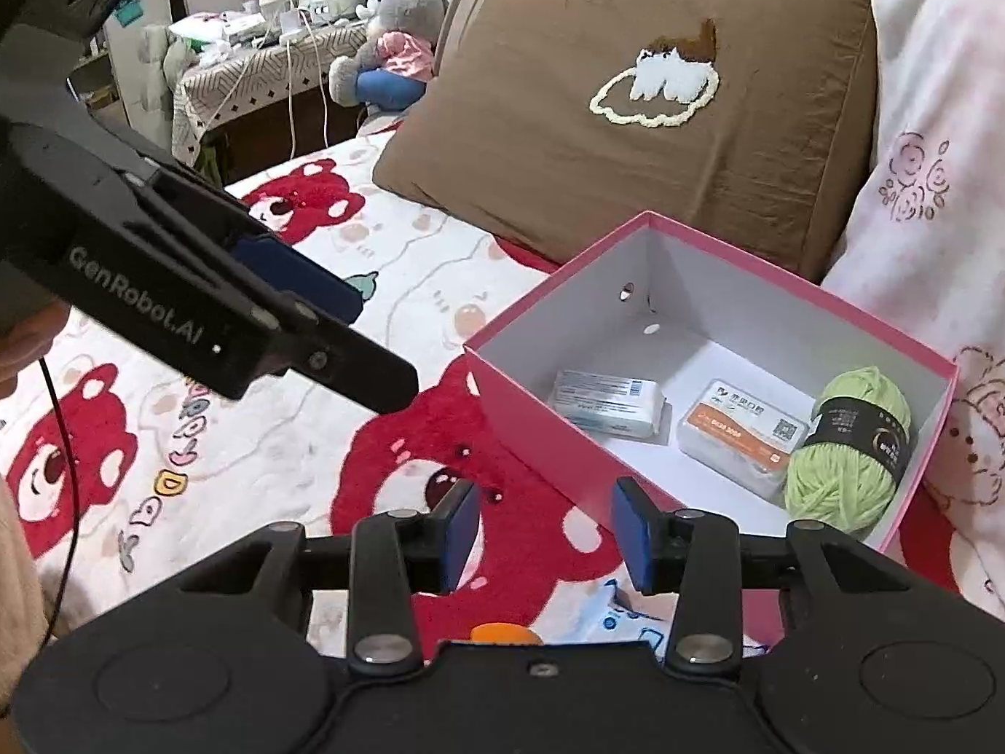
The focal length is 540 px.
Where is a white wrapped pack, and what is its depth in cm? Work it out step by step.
Pixel: (607, 400)
Edge pixels: (549, 397), (661, 413)
Size in pixels = √((661 - 549)² + (413 - 397)²) = 113 px
Actual size ≈ 8.9 cm
Depth = focal length · actual size / size in pixels = 540 · 8.9 / 113 = 42.5 cm
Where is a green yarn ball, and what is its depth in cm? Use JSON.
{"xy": [845, 455], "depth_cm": 30.5}
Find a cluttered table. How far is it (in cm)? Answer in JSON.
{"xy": [267, 55], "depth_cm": 103.5}
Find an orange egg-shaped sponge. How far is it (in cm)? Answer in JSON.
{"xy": [500, 632], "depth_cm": 30.2}
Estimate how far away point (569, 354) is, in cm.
45.5
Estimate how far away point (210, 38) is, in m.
1.13
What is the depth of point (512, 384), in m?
0.33
